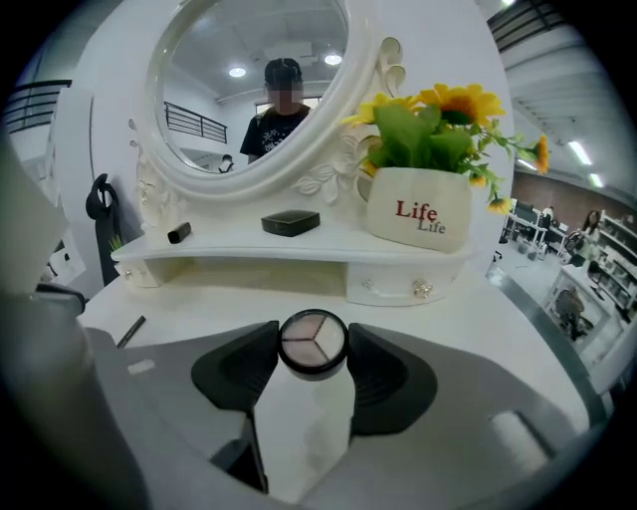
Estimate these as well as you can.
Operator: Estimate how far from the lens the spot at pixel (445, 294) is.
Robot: 17.5 cm
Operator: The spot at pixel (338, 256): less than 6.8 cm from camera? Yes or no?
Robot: no
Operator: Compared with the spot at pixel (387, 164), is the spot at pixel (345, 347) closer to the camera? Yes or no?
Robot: yes
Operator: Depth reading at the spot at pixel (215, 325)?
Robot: 16.7 cm
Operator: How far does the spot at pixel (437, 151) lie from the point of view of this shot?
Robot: 9.9 cm
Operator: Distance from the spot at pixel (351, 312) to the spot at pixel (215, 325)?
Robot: 18.5 cm
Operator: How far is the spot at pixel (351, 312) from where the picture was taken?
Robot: 18.5 cm
